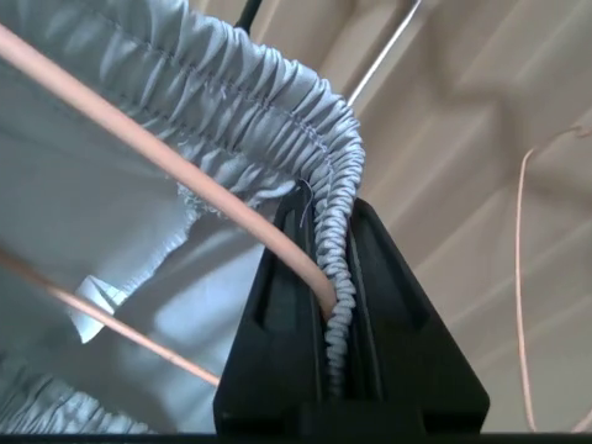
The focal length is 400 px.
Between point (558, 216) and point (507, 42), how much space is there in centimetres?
23.4

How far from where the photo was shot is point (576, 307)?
0.561 meters

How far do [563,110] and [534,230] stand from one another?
16.4 centimetres

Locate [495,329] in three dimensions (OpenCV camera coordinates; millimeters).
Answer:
(327, 177, 655)

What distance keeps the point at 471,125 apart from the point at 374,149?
0.155 meters

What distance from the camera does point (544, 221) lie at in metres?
0.543

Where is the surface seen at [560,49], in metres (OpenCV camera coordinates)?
(0.309, -0.201, 0.465)

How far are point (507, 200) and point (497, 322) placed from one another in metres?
0.212

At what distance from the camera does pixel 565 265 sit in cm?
54.8

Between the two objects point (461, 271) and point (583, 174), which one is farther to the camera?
point (461, 271)

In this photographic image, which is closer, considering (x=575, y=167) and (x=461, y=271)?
(x=575, y=167)

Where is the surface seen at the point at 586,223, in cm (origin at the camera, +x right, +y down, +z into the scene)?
(37.4, 0.2, 51.3)

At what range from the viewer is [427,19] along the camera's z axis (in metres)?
0.532

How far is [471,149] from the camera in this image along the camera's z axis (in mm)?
569

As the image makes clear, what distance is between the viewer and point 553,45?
0.467 m

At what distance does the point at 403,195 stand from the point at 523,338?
293mm

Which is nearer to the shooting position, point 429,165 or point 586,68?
point 586,68

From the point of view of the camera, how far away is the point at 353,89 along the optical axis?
0.653 m

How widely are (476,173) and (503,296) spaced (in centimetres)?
20.3

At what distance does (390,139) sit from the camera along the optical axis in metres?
0.634

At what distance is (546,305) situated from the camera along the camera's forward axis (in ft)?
1.925
